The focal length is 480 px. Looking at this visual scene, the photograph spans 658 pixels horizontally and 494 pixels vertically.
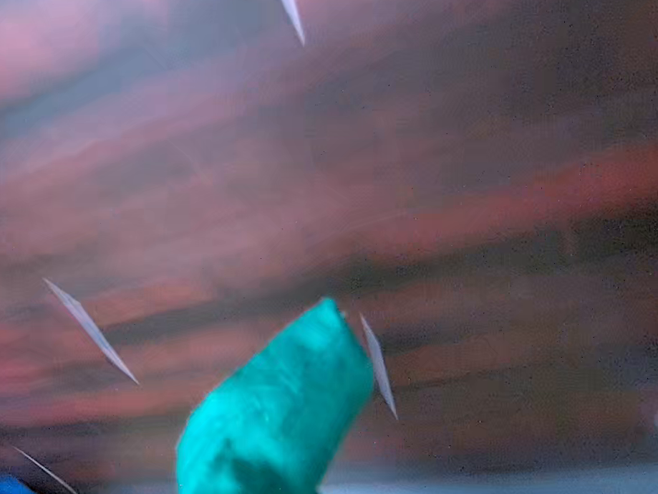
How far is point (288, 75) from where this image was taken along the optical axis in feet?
0.832

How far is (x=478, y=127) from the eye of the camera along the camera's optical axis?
0.279 meters

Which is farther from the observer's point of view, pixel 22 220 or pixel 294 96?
pixel 22 220

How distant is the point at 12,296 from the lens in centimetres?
33.6

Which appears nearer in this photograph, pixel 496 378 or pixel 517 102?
pixel 517 102

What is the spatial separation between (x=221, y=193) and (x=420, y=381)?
0.721 feet

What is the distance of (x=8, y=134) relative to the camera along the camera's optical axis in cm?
25.6

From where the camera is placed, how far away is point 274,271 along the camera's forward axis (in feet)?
1.085

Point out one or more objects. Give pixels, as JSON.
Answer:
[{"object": "cloth", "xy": [276, 423]}]

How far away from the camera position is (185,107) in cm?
25.7

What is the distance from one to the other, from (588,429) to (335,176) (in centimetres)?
32.8

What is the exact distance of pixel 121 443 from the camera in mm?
474

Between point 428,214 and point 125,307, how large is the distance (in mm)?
219

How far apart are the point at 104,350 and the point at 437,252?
0.882ft

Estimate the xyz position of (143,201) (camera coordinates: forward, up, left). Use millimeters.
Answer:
(291, 28, 116)

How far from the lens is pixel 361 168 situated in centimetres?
28.8

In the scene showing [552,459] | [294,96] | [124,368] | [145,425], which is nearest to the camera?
[294,96]

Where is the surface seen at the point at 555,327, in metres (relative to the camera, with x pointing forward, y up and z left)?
(0.374, -0.053, -0.144)
